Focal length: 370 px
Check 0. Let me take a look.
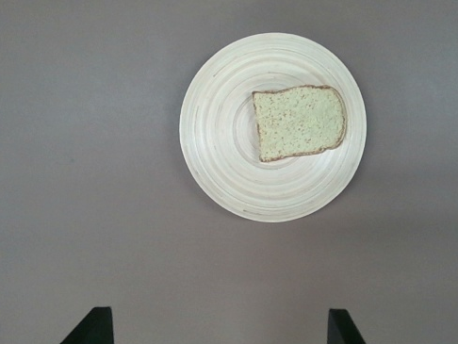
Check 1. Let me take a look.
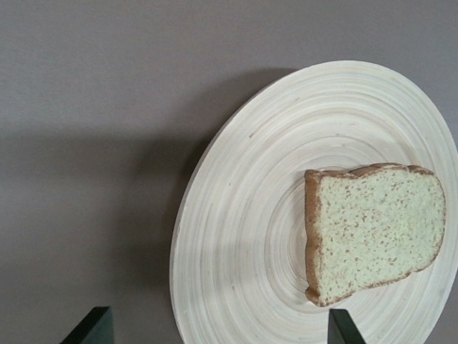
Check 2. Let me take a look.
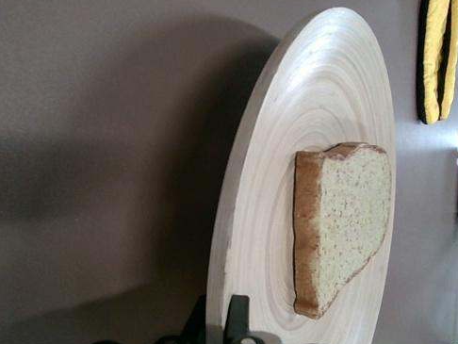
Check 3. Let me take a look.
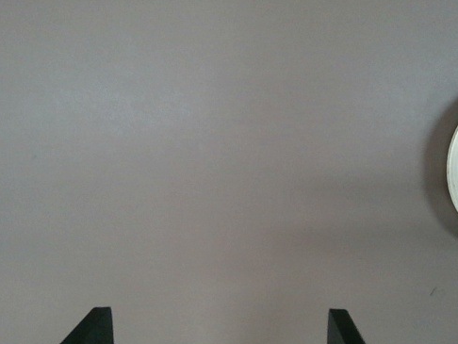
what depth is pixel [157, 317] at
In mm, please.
668 millimeters.
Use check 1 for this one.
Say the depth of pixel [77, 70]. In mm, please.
237 millimeters.
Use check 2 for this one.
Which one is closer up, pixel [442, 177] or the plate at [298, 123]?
The plate at [298, 123].
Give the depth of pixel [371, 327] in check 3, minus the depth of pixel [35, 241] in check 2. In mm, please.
511 millimeters.
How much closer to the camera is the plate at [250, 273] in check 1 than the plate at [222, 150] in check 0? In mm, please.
342 millimeters.
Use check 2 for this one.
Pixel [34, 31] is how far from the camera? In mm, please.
141 millimeters.
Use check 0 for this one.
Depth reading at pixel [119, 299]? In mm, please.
694 millimeters.
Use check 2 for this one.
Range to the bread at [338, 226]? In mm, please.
257 millimeters.
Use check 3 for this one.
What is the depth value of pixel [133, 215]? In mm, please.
652 millimeters.
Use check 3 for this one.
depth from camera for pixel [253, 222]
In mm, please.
643 millimeters.
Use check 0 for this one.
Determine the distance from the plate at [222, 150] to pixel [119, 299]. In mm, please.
349 millimeters.
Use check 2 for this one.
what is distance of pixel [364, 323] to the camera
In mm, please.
326 millimeters.
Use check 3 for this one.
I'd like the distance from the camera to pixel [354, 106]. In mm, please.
618 millimeters.
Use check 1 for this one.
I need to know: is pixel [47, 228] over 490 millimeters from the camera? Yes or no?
No.
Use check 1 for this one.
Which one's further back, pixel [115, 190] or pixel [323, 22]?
Pixel [323, 22].
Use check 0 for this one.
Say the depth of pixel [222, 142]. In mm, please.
630 millimeters.
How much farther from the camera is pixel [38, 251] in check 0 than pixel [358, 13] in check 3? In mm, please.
96 millimeters.
